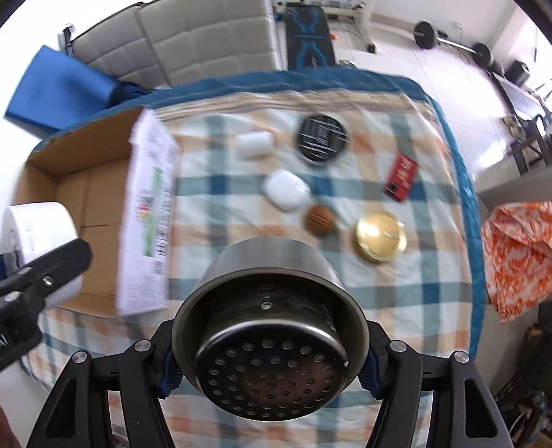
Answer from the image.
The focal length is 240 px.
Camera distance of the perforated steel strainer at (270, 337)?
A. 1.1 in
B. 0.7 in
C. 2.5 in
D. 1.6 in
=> C. 2.5 in
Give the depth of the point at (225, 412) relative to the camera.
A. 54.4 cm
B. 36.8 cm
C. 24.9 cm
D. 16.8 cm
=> C. 24.9 cm
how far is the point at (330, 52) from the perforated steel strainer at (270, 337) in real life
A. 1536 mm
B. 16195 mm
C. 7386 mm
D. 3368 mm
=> A. 1536 mm
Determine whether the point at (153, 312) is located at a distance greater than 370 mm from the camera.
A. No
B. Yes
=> A. No
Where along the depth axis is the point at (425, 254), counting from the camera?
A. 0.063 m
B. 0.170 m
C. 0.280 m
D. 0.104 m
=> C. 0.280 m
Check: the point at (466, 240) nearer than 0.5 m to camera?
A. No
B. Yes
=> B. Yes
